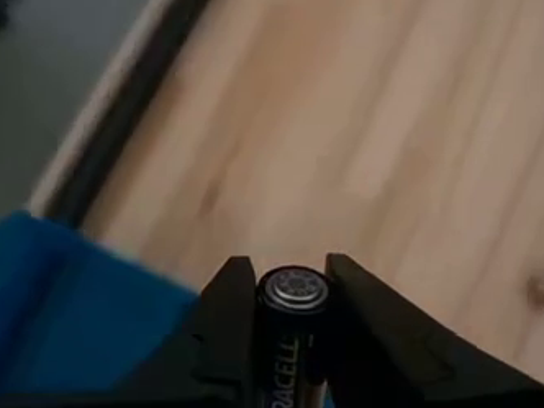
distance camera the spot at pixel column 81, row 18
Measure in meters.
It's roughly 1.408 m from the lens.
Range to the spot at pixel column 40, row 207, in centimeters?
Roughly 30.6 cm.
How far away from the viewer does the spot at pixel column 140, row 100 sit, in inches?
Roughly 13.0 in.
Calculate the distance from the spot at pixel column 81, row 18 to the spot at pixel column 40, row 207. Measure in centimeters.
Estimated: 127.4 cm.
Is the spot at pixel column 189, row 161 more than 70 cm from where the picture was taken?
No.
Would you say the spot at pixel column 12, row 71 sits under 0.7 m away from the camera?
No.
